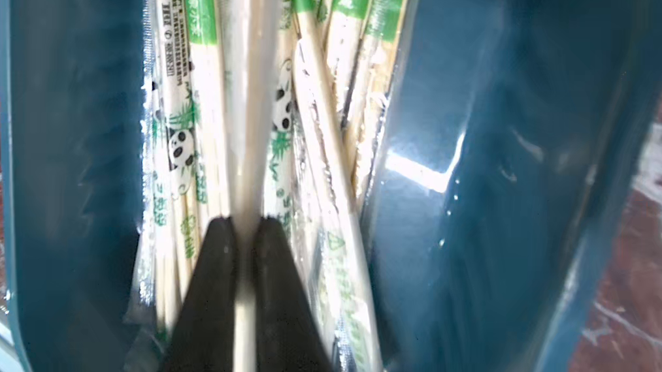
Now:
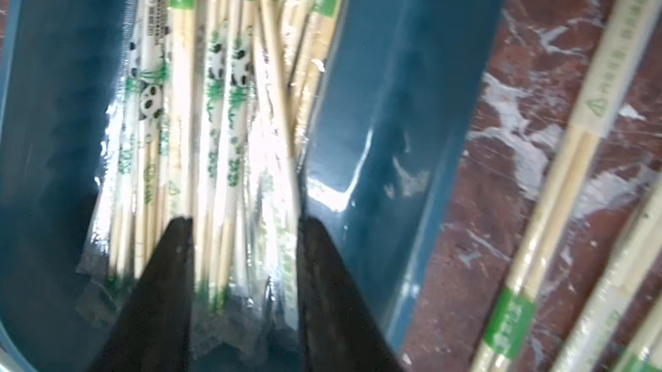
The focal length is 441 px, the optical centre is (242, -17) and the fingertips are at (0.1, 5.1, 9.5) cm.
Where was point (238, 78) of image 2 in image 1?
[279, 122]
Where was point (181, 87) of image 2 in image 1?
[212, 131]
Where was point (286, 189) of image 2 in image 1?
[348, 244]
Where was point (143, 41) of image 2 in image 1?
[164, 82]
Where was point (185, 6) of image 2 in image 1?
[207, 40]
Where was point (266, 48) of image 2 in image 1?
[311, 82]
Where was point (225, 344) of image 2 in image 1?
out of view
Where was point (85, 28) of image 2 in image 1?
[106, 64]
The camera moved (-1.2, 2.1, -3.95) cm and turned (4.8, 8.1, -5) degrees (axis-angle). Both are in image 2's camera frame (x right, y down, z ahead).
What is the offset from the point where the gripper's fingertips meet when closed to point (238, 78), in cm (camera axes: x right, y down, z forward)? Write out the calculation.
Match in image 1: (279, 122)
Lens distortion: small
Corrected for the turn = (279, 122) rotated by (-4.8, -8.1, 5) degrees = (202, 164)
Parallax in y = 164 - 78 = 86 px
Pixels from centre = 164 - (-17) = 181 px
Depth = (focal length · move down - pixels from centre · move ahead) / parallax = (441 · 2.1 - 181 · (-3.95)) / 86 = (926.1 - (-714.95)) / 86 = 1641.05 / 86 = 19.1 cm
Right of the camera ≈ -0.1 cm
Down from the camera ≈ 3.8 cm
Offset = (right, down, depth) - fingertips = (-0.1, 3.8, 19.1) - (0.1, 5.1, 9.5) = (-0.2, -1.3, 9.6) cm
Would the fingertips close on that exact spot? no
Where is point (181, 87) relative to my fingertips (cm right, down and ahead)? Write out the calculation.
Match in image 1: (212, 131)
Lens distortion: small
Corrected for the turn = (212, 131) rotated by (-4.8, -8.1, 5) degrees = (131, 171)
Parallax in y = 171 - 87 = 84 px
Pixels from centre = 171 - (-17) = 188 px
Depth = (focal length · move down - pixels from centre · move ahead) / parallax = (441 · 2.1 - 188 · (-3.95)) / 84 = (926.1 - (-742.6)) / 84 = 1668.7 / 84 = 19.9 cm
Right of the camera ≈ -2.7 cm
Down from the camera ≈ 4.4 cm
Offset = (right, down, depth) - fingertips = (-2.7, 4.4, 19.9) - (0.1, 5.1, 9.5) = (-2.8, -0.7, 10.4) cm
Would the fingertips close on that exact spot? no
